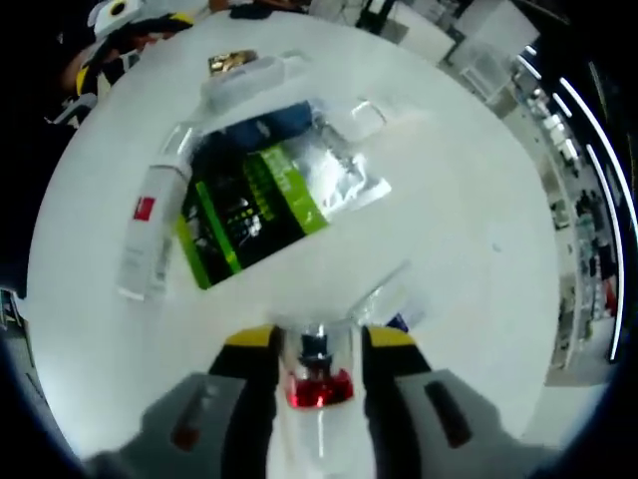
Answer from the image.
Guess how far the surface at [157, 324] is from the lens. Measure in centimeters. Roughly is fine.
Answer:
10cm.
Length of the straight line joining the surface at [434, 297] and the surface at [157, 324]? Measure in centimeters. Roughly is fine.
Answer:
22cm.
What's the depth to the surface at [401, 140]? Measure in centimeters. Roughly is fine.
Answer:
20cm.
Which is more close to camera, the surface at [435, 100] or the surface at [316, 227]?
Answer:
The surface at [316, 227].
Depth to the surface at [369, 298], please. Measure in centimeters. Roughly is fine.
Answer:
14cm.
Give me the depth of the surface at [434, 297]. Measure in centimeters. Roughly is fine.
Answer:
16cm.
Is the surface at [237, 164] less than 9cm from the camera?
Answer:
No.
